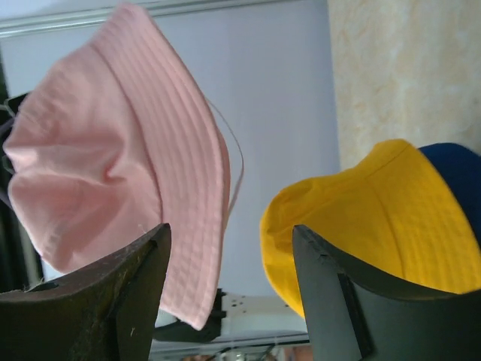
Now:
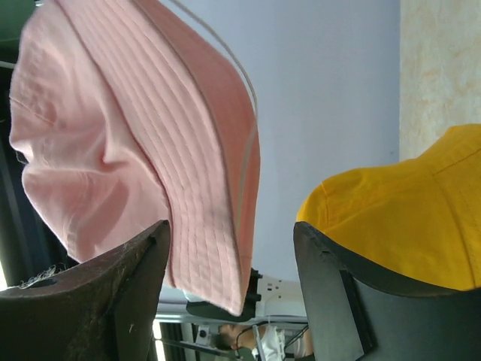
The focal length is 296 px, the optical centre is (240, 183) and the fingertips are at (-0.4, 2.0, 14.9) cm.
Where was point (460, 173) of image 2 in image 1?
[385, 174]
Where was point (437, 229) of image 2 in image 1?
[371, 217]
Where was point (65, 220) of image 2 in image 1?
[49, 225]
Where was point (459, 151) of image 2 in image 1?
[383, 158]
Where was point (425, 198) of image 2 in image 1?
[361, 196]
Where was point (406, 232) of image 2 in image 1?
[350, 223]
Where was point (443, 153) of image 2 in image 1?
[372, 161]
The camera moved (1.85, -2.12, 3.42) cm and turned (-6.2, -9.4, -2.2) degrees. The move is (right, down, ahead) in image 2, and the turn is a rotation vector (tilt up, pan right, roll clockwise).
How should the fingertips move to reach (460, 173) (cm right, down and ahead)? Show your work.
Same point in image 1: (385, 174)
Lens distortion: small
With the camera's turn undone = (385, 174) rotated by (6.2, 9.4, 2.2) degrees = (454, 146)
Shift in y = 146 - 173 = -27 px
Pixels from centre = 146 - 183 = -37 px
Depth = (focal length · move down - pixels from centre · move ahead) / shift = (296 · (-2.12) - (-37) · 3.42) / (-27) = (-627.52 - (-126.54)) / (-27) = -500.98 / (-27) = 18.6 cm
Right of the camera ≈ 14.1 cm
Down from the camera ≈ -0.6 cm
From the fingertips = (right, down, depth) - fingertips = (14.1, -0.6, 18.6) - (-0.4, 2.0, 14.9) = (14.5, -2.6, 3.7) cm
Between the fingers? no
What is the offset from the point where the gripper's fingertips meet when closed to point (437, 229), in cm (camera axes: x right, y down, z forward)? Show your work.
Same point in image 1: (371, 217)
Lens distortion: small
With the camera's turn undone = (371, 217) rotated by (6.2, 9.4, 2.2) degrees = (432, 193)
Shift in y = 193 - 229 = -36 px
Pixels from centre = 193 - 183 = 10 px
Depth = (focal length · move down - pixels from centre · move ahead) / shift = (296 · (-2.12) - 10 · 3.42) / (-36) = (-627.52 - 34.2) / (-36) = -661.72 / (-36) = 18.4 cm
Right of the camera ≈ 12.4 cm
Down from the camera ≈ 2.9 cm
From the fingertips = (right, down, depth) - fingertips = (12.4, 2.9, 18.4) - (-0.4, 2.0, 14.9) = (12.8, 0.9, 3.5) cm
Between the fingers? no
